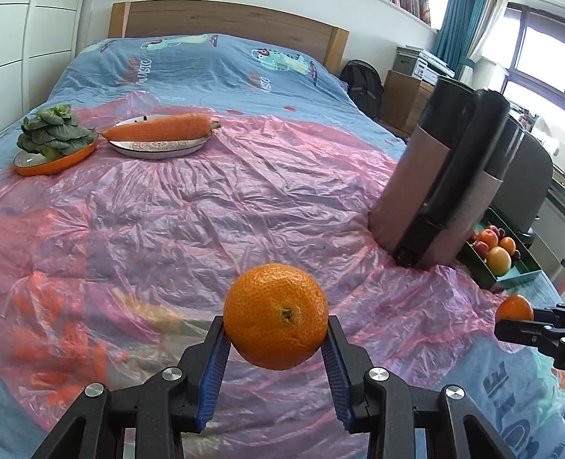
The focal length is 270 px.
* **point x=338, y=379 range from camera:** 8 centimetres
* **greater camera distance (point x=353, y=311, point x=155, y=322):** Point x=353, y=311
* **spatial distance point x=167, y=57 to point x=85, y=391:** 121 centimetres
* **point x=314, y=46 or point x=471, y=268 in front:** Point x=471, y=268
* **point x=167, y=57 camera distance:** 88 centimetres
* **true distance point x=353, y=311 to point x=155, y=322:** 16 centimetres
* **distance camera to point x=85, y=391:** 5 centimetres
